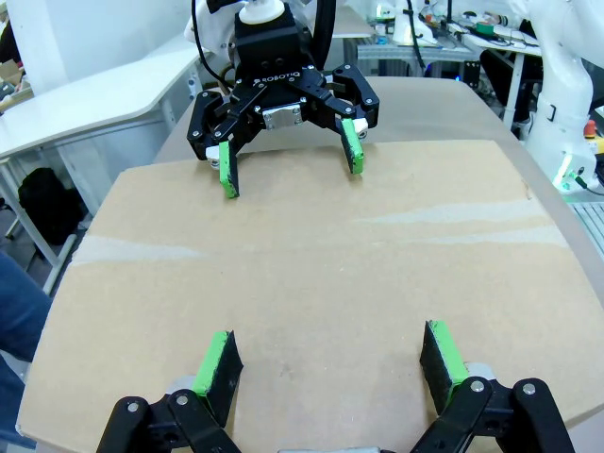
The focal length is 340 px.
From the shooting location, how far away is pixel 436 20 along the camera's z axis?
1626 millimetres

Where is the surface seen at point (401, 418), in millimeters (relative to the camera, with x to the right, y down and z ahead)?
(39, 74, 117)

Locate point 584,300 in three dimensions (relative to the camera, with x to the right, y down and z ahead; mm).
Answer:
(167, 41, 150)

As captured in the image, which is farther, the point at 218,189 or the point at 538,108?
the point at 538,108

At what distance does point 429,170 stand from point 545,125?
1.599ft

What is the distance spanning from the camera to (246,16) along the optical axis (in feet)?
0.791

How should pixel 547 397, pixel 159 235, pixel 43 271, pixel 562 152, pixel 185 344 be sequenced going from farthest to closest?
1. pixel 43 271
2. pixel 562 152
3. pixel 159 235
4. pixel 185 344
5. pixel 547 397

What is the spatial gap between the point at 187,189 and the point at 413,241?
6.76 inches

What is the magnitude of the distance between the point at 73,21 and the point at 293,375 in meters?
1.872

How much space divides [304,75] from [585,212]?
62.2cm

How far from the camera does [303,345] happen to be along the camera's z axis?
0.155 m

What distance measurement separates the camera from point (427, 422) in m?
0.114

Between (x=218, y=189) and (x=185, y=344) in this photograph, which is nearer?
(x=185, y=344)

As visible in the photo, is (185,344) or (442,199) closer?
(185,344)

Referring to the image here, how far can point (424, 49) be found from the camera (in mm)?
1295

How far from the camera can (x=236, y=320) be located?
0.552 ft

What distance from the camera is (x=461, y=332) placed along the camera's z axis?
15.0 cm

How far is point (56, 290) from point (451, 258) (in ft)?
6.213

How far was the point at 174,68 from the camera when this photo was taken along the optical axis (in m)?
0.898

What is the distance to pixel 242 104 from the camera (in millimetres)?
254

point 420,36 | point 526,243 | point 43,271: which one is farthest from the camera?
point 43,271

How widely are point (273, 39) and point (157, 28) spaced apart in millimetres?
2403

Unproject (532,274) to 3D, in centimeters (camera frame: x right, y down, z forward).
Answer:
(13.6, 2.5, 17.0)
